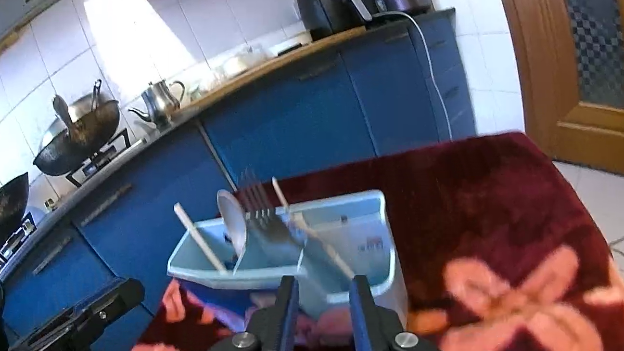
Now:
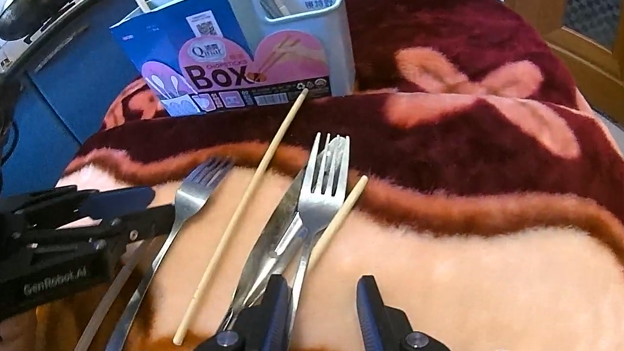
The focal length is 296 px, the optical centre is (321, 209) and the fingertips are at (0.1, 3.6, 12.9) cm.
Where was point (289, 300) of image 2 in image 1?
out of view
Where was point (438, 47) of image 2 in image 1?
[481, 255]
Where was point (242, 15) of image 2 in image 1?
[304, 292]
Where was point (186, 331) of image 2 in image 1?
out of view
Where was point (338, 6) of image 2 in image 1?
[394, 274]
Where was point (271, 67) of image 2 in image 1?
[334, 328]
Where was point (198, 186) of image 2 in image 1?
out of view
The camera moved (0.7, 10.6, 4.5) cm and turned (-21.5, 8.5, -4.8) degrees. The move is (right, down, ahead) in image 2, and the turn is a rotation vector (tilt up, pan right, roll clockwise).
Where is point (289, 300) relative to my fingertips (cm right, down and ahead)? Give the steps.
Same point in image 1: out of view, so can't triangulate
Estimated depth ≈ 11.9 cm
Right of the camera = (x - centre x) × depth / focal length = (289 - 321) × 11.9 / 296 = -1.3 cm
Down from the camera = (y - centre y) × depth / focal length = (300 - 209) × 11.9 / 296 = 3.7 cm
Offset = (right, down, depth) - fingertips = (-1.3, 3.7, 11.9) - (0.1, 3.6, 12.9) = (-1.4, 0.1, -1.0) cm
Between the fingers? yes
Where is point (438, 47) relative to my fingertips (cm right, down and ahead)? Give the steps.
Same point in image 1: (481, 255)
Lens distortion: too large to triangulate
Estimated depth ≈ 22.9 cm
Right of the camera ≈ 10.8 cm
Down from the camera ≈ -15.0 cm
Offset = (right, down, depth) - fingertips = (10.8, -15.0, 22.9) - (0.1, 3.6, 12.9) = (10.7, -18.6, 10.0) cm
Between the fingers? no
